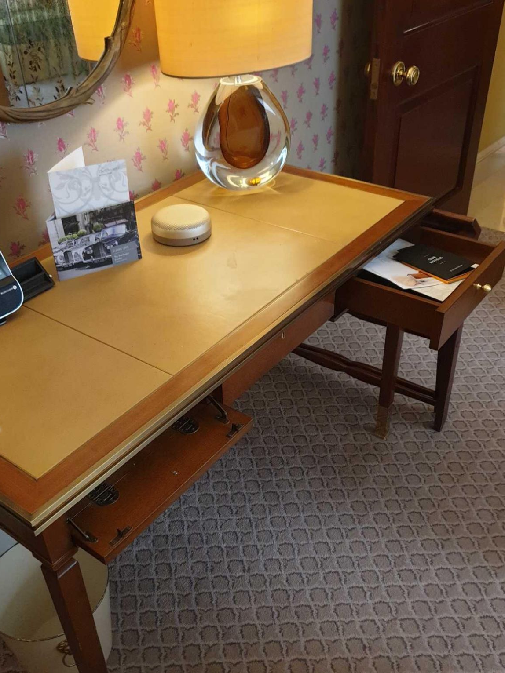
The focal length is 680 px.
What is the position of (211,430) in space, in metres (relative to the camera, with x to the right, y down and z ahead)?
(-0.08, 0.18, 1.26)

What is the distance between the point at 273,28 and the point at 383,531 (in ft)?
4.07

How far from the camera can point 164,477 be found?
1173 mm

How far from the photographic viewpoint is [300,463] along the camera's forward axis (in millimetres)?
1967

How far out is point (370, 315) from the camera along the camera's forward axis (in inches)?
62.2

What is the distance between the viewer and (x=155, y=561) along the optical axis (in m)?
1.70

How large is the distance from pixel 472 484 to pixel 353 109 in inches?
55.9

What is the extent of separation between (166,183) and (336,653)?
1.26 meters

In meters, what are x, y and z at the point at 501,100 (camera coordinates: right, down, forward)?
(1.40, -1.33, 3.91)

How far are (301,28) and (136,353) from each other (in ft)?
2.86

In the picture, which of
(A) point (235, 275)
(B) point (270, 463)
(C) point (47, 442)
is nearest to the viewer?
(C) point (47, 442)

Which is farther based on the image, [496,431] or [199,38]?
[496,431]

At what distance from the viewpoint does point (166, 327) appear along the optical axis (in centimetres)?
124

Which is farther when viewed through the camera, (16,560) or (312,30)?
(312,30)

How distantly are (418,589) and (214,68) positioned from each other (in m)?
1.28

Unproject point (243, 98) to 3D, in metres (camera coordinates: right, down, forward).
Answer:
(-0.02, -0.58, 1.67)

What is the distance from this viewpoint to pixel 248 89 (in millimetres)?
1671

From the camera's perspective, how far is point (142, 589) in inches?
64.2

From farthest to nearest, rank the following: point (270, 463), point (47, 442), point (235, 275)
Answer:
1. point (270, 463)
2. point (235, 275)
3. point (47, 442)

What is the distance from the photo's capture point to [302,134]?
231 cm

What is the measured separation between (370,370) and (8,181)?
1.14 m

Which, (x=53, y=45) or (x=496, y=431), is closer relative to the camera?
(x=53, y=45)

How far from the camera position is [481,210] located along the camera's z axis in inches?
136
